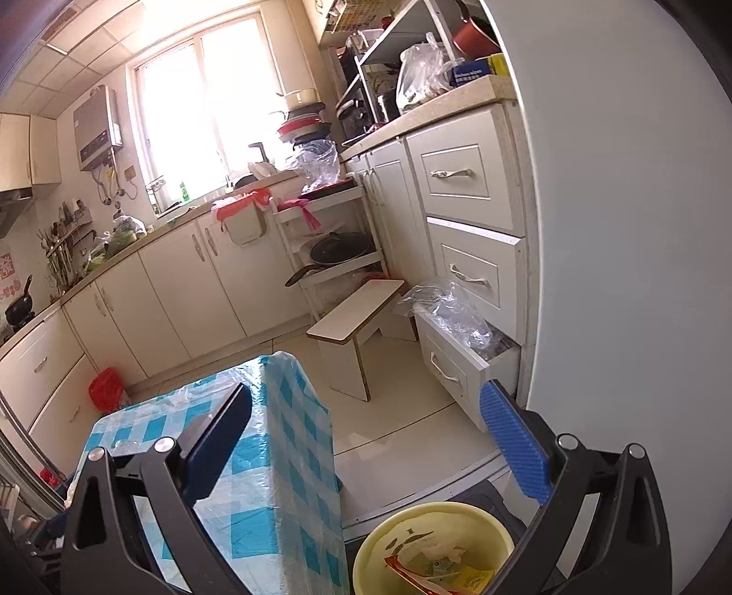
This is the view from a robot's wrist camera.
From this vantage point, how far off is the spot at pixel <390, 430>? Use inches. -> ~30.5 in
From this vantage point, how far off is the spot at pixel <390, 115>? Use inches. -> ~36.3 in
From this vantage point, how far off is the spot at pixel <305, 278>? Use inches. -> ~43.2 in
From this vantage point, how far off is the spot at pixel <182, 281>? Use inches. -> ~46.1 in
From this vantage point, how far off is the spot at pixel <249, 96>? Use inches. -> ~53.9 in
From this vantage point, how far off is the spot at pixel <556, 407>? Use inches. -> ~9.4 in
